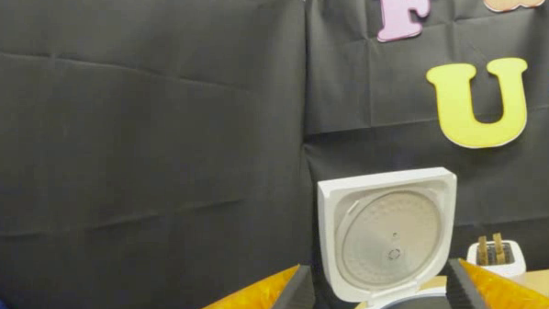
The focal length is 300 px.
Prompt: Is the point at (531, 68) or is the point at (428, 264) the farther one from the camera?
Response: The point at (531, 68)

Prompt: What depth would a depth sensor at the camera report for the point at (223, 28) (inches)?
Response: Roughly 38.7 inches

Prompt: Under 7 inches from the camera, the point at (350, 296)? Return a boolean.
Response: False

Prompt: Between the point at (347, 226) and the point at (296, 250), which is nearer the lens?
Response: The point at (347, 226)

Prompt: i need the depth for the point at (144, 240)
Use inches.
Response: Roughly 28.3 inches

